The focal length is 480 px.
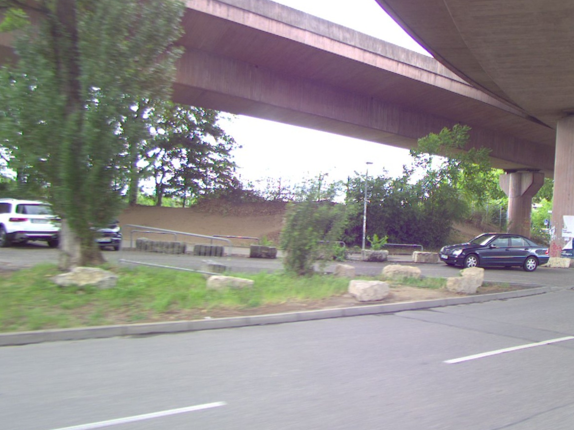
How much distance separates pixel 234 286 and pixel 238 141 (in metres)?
22.8

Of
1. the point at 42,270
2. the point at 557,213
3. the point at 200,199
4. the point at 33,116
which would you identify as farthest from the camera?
the point at 200,199

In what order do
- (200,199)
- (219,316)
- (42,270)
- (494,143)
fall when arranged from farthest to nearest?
(494,143)
(200,199)
(42,270)
(219,316)

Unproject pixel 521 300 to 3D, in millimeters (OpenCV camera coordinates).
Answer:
(5842, 2025, 11380)

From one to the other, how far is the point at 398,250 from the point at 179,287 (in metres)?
15.7

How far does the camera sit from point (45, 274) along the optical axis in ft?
34.3

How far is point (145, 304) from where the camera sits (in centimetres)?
895

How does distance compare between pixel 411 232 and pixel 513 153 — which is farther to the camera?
pixel 513 153

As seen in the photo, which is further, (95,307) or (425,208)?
(425,208)

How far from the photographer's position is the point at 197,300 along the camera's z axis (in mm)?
9359

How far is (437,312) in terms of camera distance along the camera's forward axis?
30.9 feet

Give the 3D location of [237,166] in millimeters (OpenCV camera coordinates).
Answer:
(-2939, -2848, 30695)

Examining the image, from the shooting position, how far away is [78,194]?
35.8ft

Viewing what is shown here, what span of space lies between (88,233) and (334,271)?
20.2 ft

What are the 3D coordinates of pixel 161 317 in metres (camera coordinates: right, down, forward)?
(-2.05, 1.64, 8.29)

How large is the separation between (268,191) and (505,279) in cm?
1933

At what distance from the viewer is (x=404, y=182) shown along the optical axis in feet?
86.5

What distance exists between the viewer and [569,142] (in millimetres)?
22159

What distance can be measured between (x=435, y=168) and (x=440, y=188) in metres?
3.13

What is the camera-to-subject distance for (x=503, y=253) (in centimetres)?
1816

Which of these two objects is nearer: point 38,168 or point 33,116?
point 33,116

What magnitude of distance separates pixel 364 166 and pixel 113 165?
1501 centimetres

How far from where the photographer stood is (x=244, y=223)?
1084 inches
